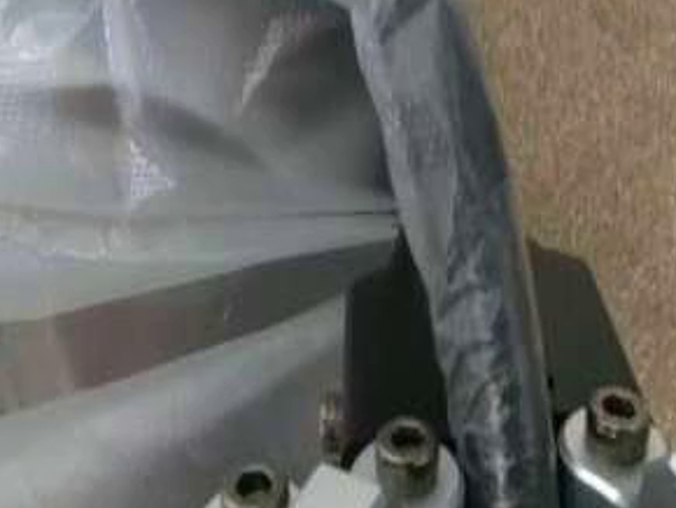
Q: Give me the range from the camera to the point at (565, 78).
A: 41.4 cm.
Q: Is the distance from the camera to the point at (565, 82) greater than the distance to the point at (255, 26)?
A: Yes.
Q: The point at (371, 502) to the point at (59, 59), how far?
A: 7.6 cm.
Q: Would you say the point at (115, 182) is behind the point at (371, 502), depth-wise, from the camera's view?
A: Yes.
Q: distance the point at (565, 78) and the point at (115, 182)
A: 33.7 cm.
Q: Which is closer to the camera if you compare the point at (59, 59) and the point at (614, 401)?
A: The point at (614, 401).
